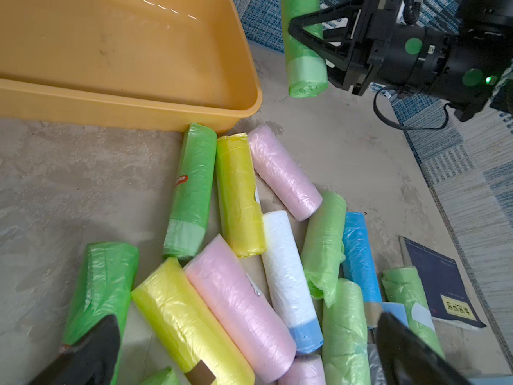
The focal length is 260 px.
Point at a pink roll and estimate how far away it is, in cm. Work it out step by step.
Location: (235, 304)
Endpoints: (201, 252), (286, 371)
Span in pixels = √((286 - 201)² + (371 - 252)²) = 146 px
Physical span ≈ 13.2 cm
Depth = focal length × physical span / span in pixels = 260 × 13.2 / 146 = 23.5 cm
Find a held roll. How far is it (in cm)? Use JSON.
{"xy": [299, 8], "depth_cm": 29.0}
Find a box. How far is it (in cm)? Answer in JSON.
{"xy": [69, 40], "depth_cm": 31.0}
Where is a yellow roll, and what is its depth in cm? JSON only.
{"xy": [188, 325], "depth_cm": 21.8}
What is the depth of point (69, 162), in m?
0.25
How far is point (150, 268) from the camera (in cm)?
26.0
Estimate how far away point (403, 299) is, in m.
0.38
